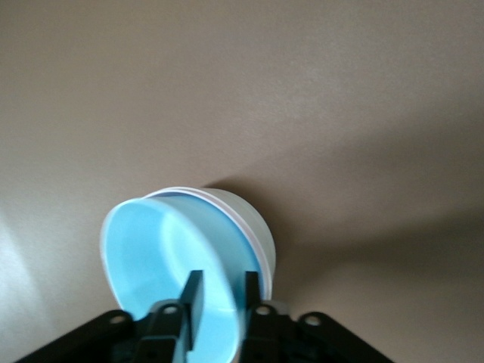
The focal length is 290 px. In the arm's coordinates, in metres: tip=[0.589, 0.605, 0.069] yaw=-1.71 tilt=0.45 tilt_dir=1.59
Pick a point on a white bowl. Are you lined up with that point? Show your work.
White bowl: pixel (261, 227)
Spot straight below the gripper: (266, 246)
Gap right in the picture ~ 0.003 m
Gap up in the picture ~ 0.022 m
Picture right, in the arm's axes = (cos(yaw), sin(yaw)) = (cos(-1.71), sin(-1.71)) = (-0.139, -0.990)
Picture up, in the arm's axes = (-sin(yaw), cos(yaw)) = (0.990, -0.139)
Move = gap right * picture right + gap up * picture up = 0.003 * (-0.139, -0.990) + 0.022 * (0.990, -0.139) = (0.021, -0.006) m
Target = tip + move = (0.589, 0.605) + (0.021, -0.006) = (0.610, 0.599) m
Length of the move = sqrt(0.021**2 + (-0.006)**2) = 0.022 m
Lined up (within 0.02 m)? 0.022 >= 0.02, so no
